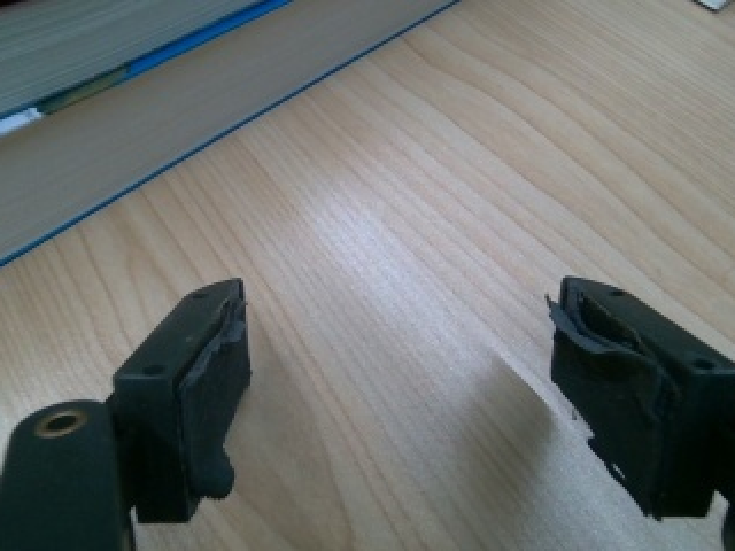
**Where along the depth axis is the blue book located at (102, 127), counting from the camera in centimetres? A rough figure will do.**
11 centimetres

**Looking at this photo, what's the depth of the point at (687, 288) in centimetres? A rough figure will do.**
13 centimetres

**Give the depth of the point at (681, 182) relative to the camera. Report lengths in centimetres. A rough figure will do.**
15 centimetres

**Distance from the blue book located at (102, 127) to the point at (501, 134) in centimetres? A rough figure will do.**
11 centimetres

